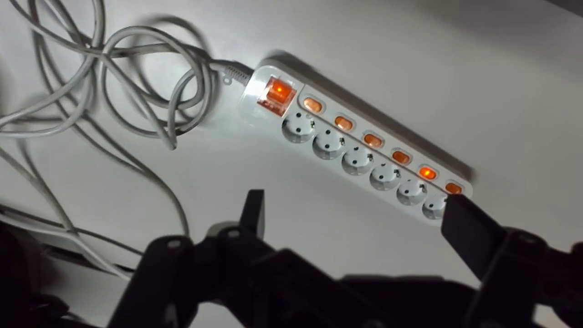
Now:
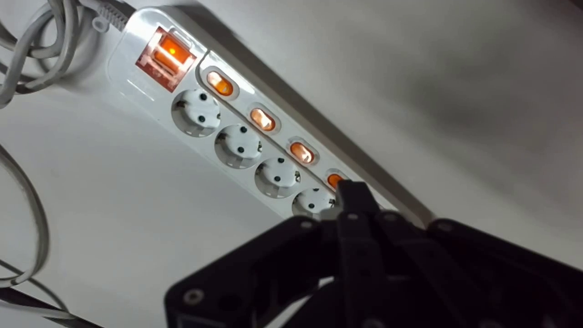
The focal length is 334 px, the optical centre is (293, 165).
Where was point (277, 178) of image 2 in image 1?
[354, 162]
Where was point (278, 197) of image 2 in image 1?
[359, 174]
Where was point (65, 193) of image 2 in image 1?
[201, 199]
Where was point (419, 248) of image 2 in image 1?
on the gripper
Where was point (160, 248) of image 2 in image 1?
[270, 228]
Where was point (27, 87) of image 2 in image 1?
[181, 130]
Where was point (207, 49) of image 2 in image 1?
[304, 84]
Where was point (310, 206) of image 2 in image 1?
[381, 177]
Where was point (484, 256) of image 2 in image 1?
on the gripper
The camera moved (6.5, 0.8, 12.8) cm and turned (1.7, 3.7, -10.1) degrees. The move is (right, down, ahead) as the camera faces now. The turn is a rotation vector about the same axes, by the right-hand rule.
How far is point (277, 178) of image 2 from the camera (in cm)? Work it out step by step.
Match in image 1: (354, 162)
Lens distortion: small
Corrected for the turn = (354, 162) rotated by (-1.7, -3.7, 10.1) degrees = (331, 181)
Shift in x = 331 - 277 = 54 px
Pixels from centre = 331 - 293 = 38 px
Depth = (focal length · move right - pixels from centre · move ahead) / shift = (334 · 6.5 - 38 · 12.8) / 54 = (2171 - 486.4) / 54 = 1684.6 / 54 = 31.2 cm
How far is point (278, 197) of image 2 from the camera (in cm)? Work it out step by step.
Match in image 1: (359, 174)
Lens distortion: small
Corrected for the turn = (359, 174) rotated by (-1.7, -3.7, 10.1) degrees = (334, 193)
Shift in x = 334 - 278 = 56 px
Pixels from centre = 334 - 293 = 41 px
Depth = (focal length · move right - pixels from centre · move ahead) / shift = (334 · 6.5 - 41 · 12.8) / 56 = (2171 - 524.8) / 56 = 1646.2 / 56 = 29.4 cm
